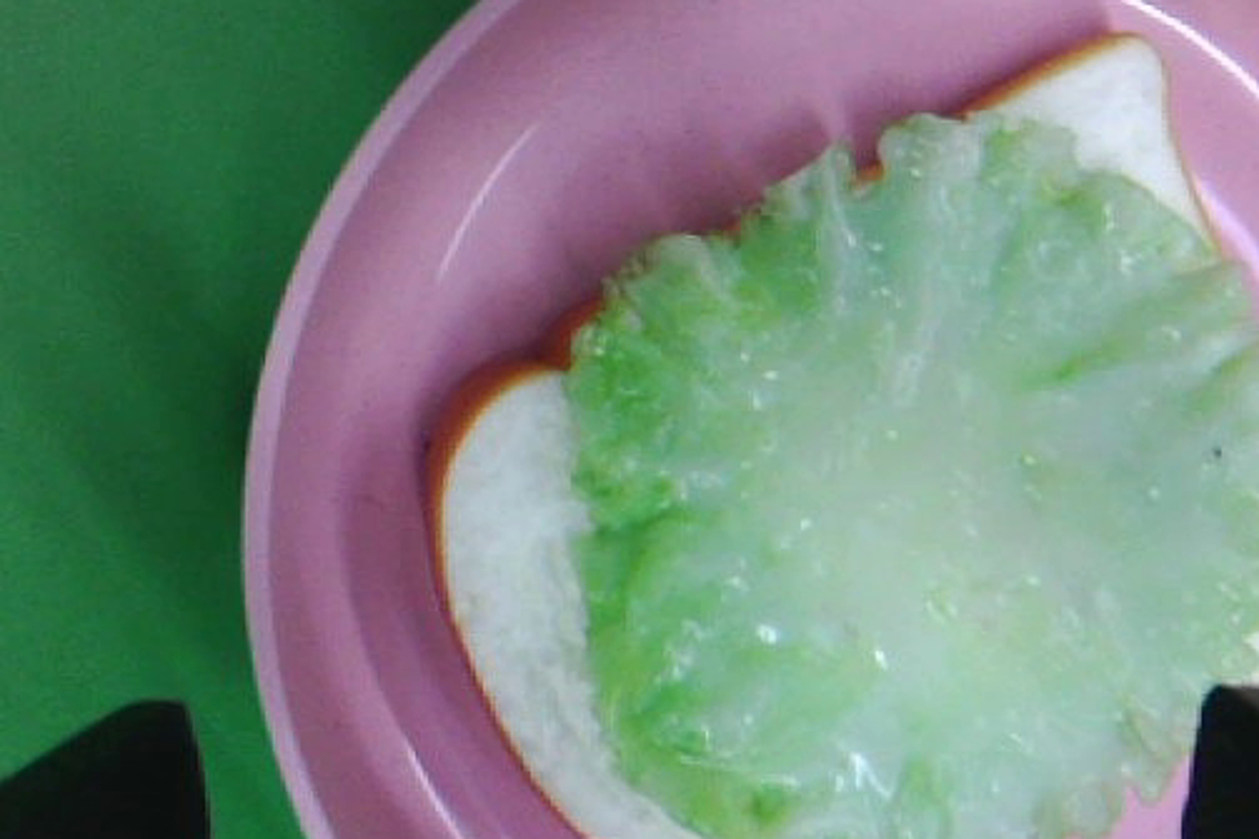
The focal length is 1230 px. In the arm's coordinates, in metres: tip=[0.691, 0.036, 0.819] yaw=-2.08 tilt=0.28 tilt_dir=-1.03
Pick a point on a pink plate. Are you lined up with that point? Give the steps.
Pink plate: at (669, 58)
Where the gripper would land: (630, 623)
Error right in the picture ~ 0.006 m
Error up in the picture ~ 0.082 m
Picture right, in the arm's axes = (cos(yaw), sin(yaw)) = (cos(-2.08), sin(-2.08)) = (-0.487, -0.873)
Picture up, in the arm's axes = (-sin(yaw), cos(yaw)) = (0.873, -0.487)
Move = error right * picture right + error up * picture up = 0.006 * (-0.487, -0.873) + 0.082 * (0.873, -0.487) = (0.069, -0.045) m
New position = tip + move = (0.691, 0.036) + (0.069, -0.045) = (0.760, -0.009) m
Length of the move = sqrt(0.069**2 + (-0.045)**2) = 0.082 m
Lined up (within 0.02 m)? 0.082 >= 0.02, so no
